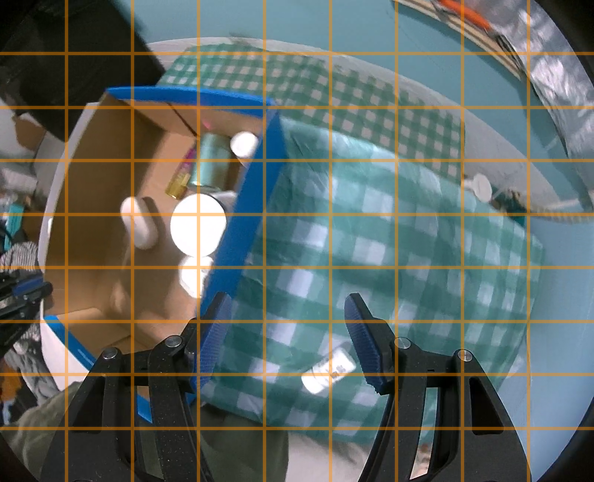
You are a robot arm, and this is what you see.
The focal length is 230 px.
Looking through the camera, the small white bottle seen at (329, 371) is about 0.210 m away.
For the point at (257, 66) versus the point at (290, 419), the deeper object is the point at (257, 66).
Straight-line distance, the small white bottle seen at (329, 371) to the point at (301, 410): 0.090 m.
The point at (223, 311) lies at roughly 0.105 m from the camera.
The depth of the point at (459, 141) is 0.552 m.
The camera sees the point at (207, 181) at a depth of 0.219 m.
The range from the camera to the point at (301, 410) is 0.235 m.
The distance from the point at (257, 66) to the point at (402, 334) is 0.853 m.
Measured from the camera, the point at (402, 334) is 0.235 m away.
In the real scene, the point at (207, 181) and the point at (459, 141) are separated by 0.781 m, point to point.
